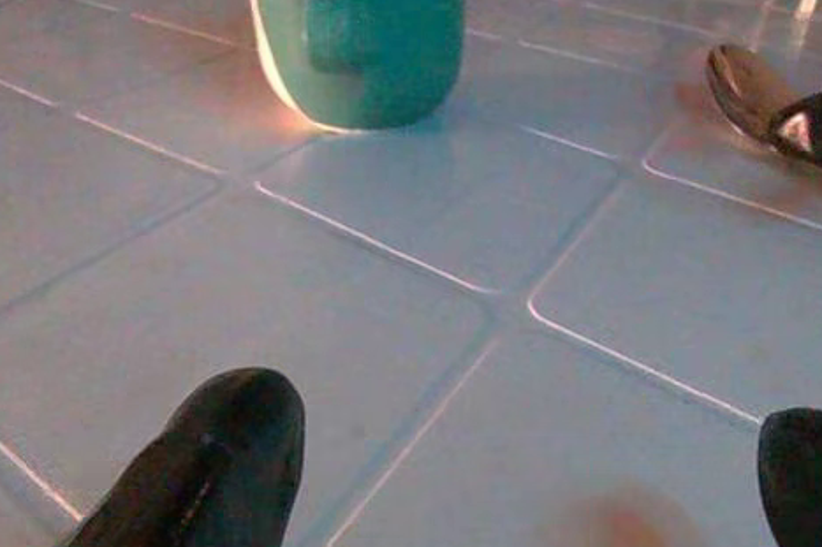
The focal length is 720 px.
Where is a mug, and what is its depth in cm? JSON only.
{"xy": [359, 34], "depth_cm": 22.5}
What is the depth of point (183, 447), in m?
0.075
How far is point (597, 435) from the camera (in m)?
0.151
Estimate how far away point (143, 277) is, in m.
0.190
